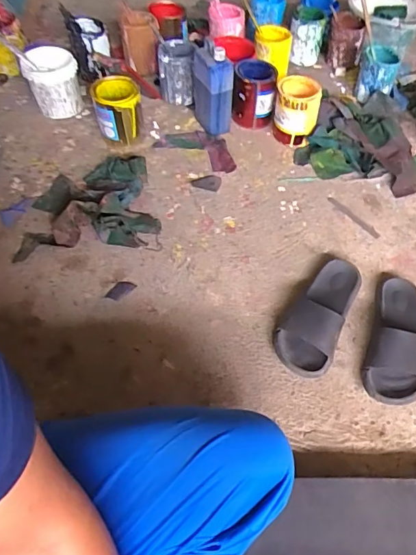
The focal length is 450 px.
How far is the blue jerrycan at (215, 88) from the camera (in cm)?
115.3
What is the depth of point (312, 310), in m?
0.859
